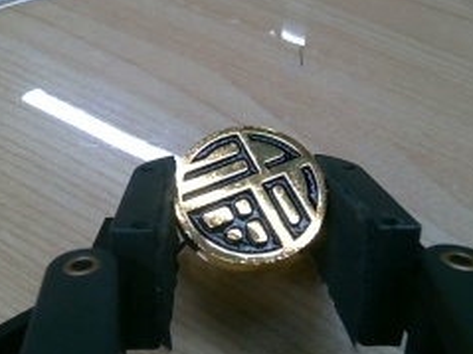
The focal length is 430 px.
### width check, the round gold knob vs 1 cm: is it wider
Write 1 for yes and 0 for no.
1

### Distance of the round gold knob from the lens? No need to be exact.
9 cm

